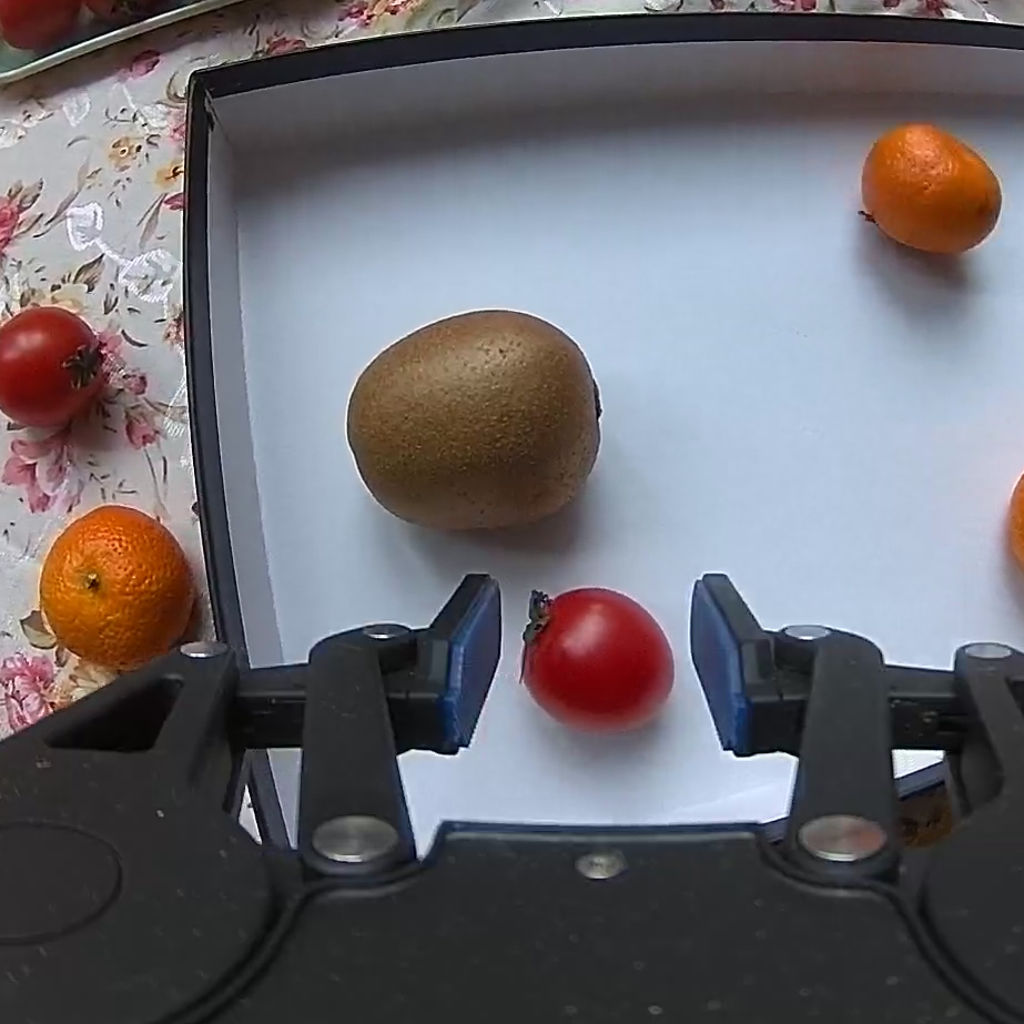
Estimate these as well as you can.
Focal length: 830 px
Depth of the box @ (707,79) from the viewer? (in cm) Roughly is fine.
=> About 24 cm.
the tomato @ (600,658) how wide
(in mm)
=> About 35 mm.
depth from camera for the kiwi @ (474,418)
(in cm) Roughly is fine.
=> About 17 cm.
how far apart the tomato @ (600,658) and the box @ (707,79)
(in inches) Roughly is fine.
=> About 7 in.
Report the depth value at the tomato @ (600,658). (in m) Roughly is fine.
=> About 0.18 m.
